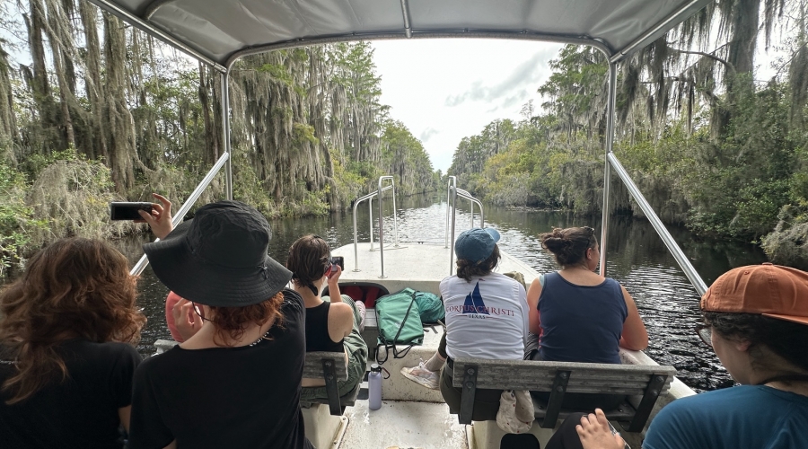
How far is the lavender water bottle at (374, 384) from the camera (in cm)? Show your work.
Endpoints: (374, 363), (374, 410)
Real size ≈ 32.9 cm
Size in pixels = 410 - 363 = 47 px
Focal length ≈ 370 px
Depth = focal length · real size / size in pixels = 370 · 32.9 / 47 = 259.0 cm
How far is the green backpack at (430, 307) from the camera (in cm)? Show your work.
Endpoints: (430, 292), (430, 323)
Real size ≈ 27.2 cm
Size in pixels = 323 - 292 = 31 px
Depth = focal length · real size / size in pixels = 370 · 27.2 / 31 = 324.6 cm
